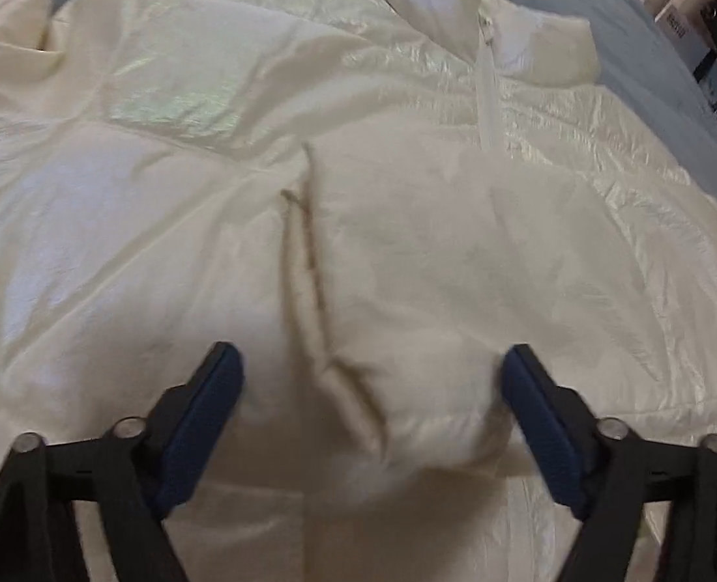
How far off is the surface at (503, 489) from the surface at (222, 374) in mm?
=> 128mm
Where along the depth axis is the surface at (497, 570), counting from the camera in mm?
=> 139mm
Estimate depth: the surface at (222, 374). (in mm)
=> 97mm
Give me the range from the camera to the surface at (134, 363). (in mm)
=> 129mm
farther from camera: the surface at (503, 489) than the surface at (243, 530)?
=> Yes
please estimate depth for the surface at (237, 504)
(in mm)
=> 123mm
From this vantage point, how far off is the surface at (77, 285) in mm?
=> 129mm
